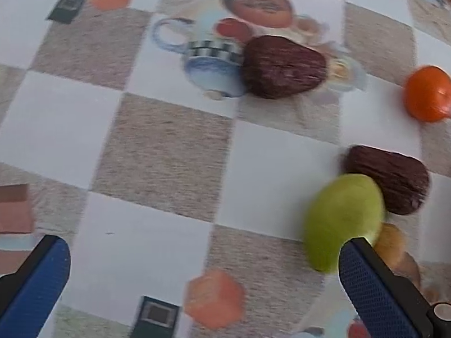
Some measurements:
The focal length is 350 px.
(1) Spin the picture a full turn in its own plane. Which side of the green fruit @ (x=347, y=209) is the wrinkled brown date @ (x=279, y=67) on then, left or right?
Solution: left
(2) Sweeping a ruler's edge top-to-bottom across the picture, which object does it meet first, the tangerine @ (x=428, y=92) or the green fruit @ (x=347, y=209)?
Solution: the tangerine
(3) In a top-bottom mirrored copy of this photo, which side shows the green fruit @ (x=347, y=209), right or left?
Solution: right
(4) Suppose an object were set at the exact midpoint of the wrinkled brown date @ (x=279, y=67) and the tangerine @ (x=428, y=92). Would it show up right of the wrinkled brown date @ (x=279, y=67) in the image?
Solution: yes
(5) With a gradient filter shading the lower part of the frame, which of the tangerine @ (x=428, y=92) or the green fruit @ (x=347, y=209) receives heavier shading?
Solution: the green fruit
